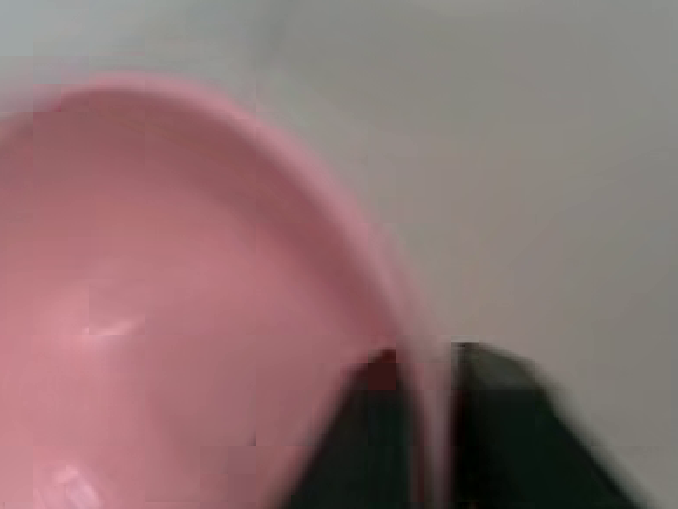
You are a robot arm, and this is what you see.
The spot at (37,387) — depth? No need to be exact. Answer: That's 6 inches.
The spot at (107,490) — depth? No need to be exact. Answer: That's 6 inches.
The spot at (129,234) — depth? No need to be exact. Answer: That's 5 inches.
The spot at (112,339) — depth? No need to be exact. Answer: That's 6 inches.
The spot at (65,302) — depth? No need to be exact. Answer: That's 6 inches.
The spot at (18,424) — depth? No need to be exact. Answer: That's 6 inches.
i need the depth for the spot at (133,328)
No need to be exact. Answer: The spot at (133,328) sits about 6 inches away.
